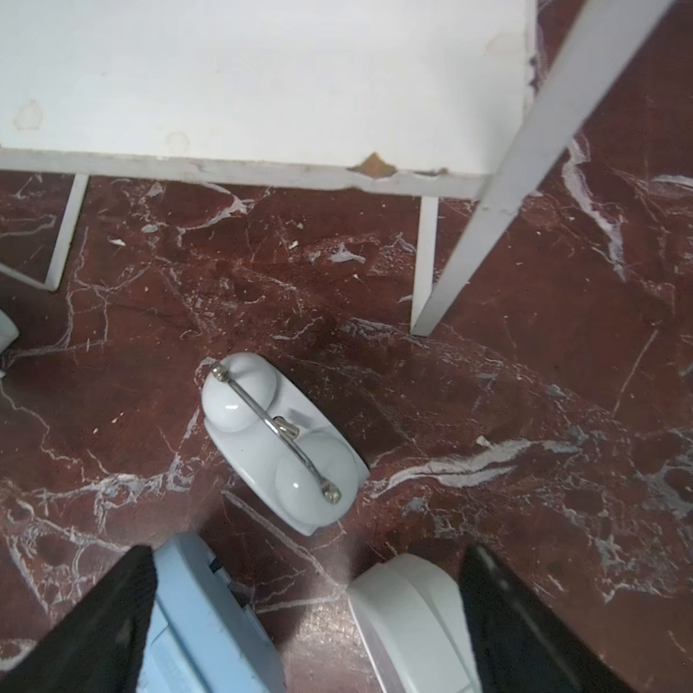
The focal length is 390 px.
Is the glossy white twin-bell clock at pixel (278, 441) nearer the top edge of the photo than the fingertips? Yes
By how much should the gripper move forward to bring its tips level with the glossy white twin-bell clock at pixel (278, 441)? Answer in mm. Approx. 74mm
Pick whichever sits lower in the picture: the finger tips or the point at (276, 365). The finger tips
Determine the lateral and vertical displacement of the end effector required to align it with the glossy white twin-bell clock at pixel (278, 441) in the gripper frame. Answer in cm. Left by 1.3cm, then down by 2.7cm
